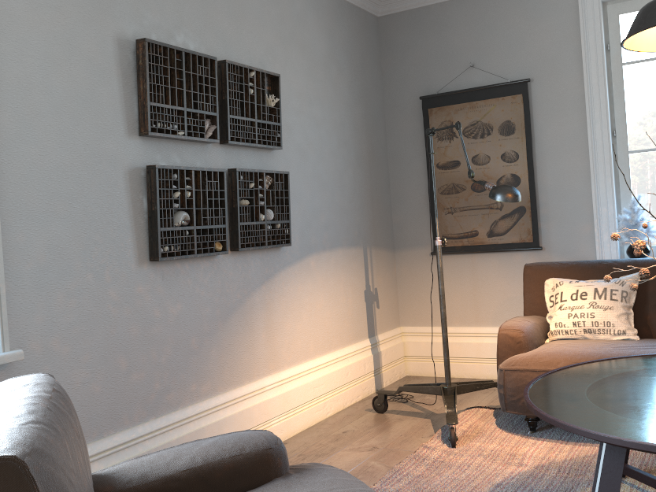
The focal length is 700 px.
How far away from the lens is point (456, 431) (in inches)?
139

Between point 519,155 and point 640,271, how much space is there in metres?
2.46

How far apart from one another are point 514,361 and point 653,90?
6.67 feet

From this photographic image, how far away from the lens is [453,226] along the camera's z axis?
16.0 ft

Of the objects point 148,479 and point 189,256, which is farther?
point 189,256

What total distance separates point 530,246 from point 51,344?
3102 mm

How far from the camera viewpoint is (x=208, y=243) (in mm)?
3350

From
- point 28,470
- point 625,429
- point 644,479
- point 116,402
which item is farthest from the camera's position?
point 116,402

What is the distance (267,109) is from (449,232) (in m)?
1.77

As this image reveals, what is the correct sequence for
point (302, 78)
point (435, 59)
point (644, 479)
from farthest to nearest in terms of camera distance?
point (435, 59)
point (302, 78)
point (644, 479)

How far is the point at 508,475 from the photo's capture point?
9.63ft

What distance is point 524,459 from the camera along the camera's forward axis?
10.3 feet

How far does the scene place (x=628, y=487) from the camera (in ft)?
8.92

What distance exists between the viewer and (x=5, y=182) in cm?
249

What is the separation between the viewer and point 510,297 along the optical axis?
15.5ft

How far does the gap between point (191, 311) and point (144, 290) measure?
0.31 meters

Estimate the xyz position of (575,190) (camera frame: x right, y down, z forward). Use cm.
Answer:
(160, -36, 446)

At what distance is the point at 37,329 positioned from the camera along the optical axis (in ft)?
8.44

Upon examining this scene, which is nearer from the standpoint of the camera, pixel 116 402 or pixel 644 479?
pixel 644 479

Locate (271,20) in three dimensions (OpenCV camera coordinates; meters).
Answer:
(-0.32, -1.28, 3.93)

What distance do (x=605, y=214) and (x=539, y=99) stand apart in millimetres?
869

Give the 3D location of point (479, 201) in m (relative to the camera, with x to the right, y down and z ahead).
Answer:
(1.04, -0.30, 4.76)

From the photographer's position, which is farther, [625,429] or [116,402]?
[116,402]
